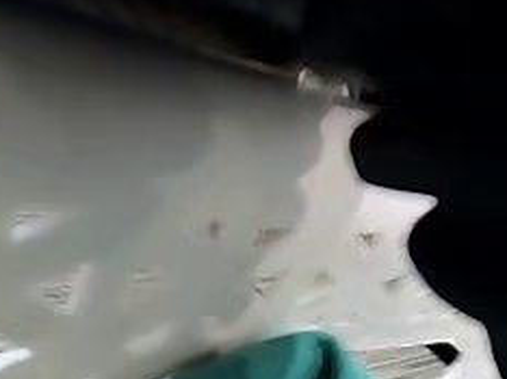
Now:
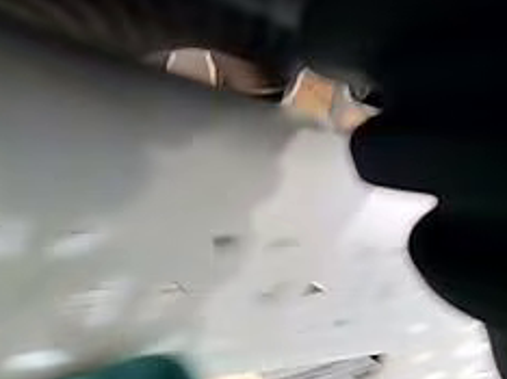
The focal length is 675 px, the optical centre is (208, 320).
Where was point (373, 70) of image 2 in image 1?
on the gripper
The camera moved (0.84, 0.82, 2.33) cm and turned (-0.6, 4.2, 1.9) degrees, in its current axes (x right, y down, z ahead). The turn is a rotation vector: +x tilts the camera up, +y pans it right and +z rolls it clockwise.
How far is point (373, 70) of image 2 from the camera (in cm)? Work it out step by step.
Match in image 1: it moves with the camera, so can't triangulate
Depth by eye ≈ 6.0 cm
